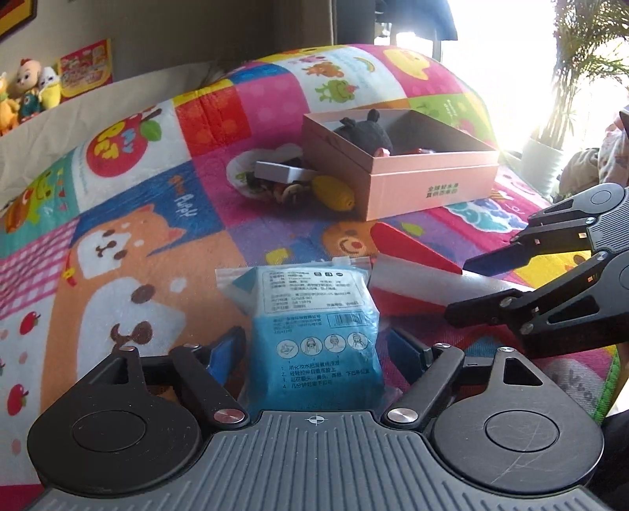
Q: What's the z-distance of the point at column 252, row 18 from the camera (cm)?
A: 90
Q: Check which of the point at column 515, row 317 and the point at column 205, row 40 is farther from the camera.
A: point at column 205, row 40
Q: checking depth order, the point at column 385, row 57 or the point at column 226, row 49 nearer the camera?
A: point at column 385, row 57
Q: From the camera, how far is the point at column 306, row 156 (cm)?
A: 41
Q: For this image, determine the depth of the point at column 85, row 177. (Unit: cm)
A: 35
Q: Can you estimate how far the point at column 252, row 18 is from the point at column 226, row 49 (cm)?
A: 18
